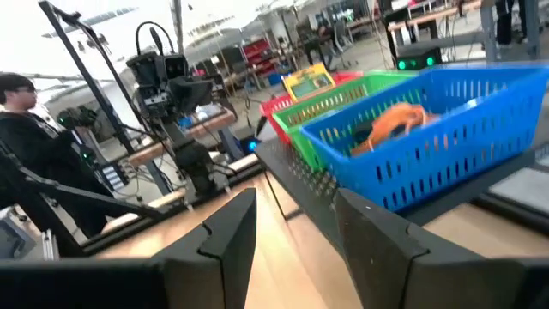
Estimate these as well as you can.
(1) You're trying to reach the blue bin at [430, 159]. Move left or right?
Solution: Easy: right.
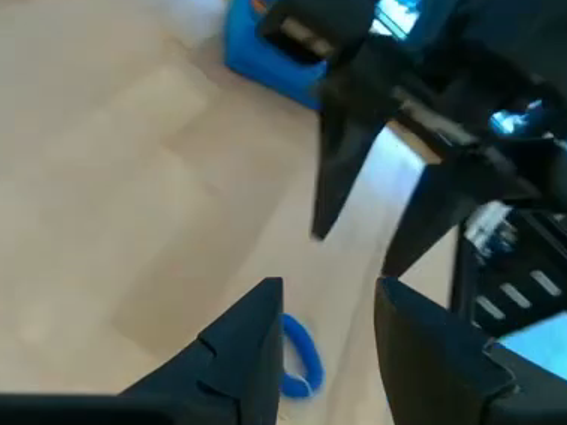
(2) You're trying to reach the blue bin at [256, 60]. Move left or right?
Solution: Easy: left.
